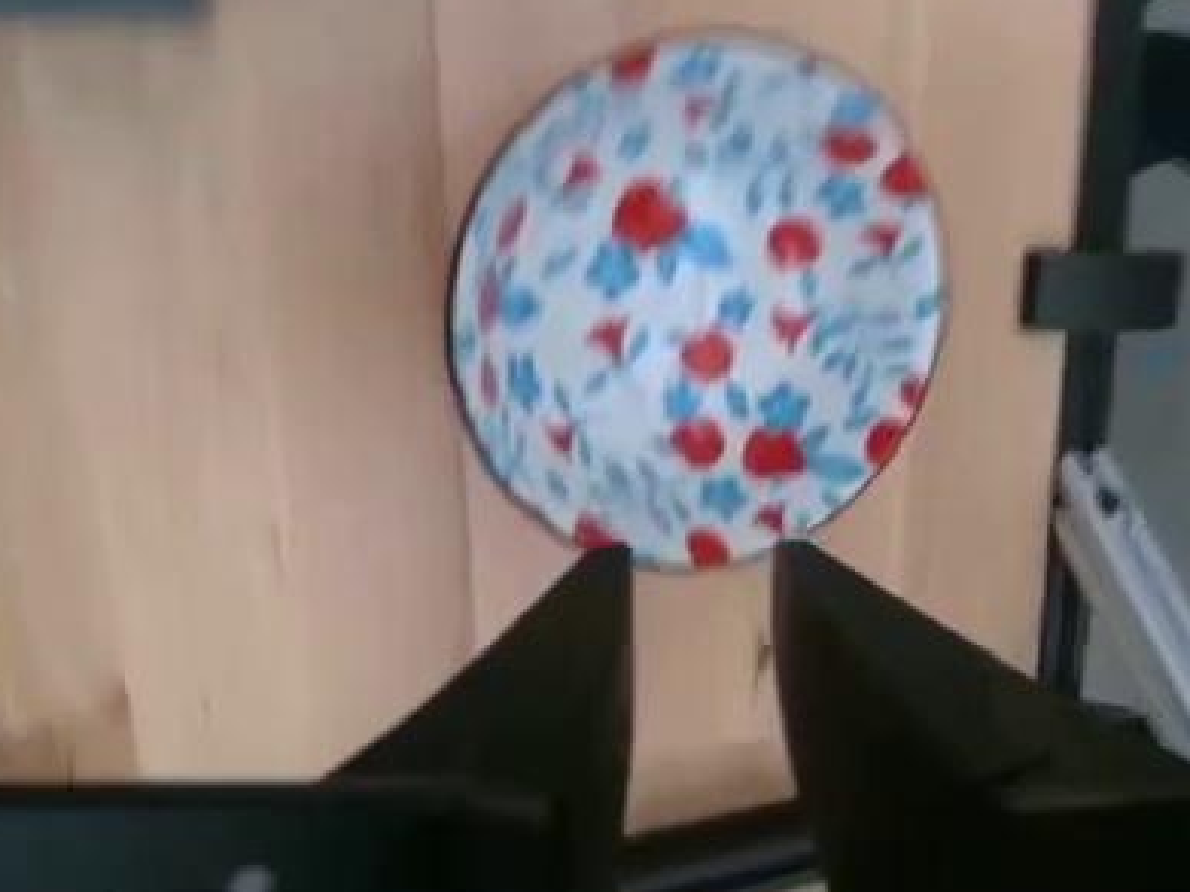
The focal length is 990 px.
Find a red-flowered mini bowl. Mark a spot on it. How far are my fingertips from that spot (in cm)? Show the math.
Where the fingertips would meet: at (711, 597), depth ≈ 11.0 cm
Red-flowered mini bowl: at (695, 293), depth ≈ 24.7 cm
Forward = object depth - fingertip depth = 24.7 - 11.0 = 13.7 cm
Right of the fingertips ≈ 0.9 cm
Down from the fingertips ≈ -5.2 cm
Straight-line distance = √(forward² + right² + down²) = √(13.7² + 0.9² + (-5.2)²) = 14.7 cm
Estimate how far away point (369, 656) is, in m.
0.275
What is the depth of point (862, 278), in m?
0.243
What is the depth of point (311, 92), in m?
0.236
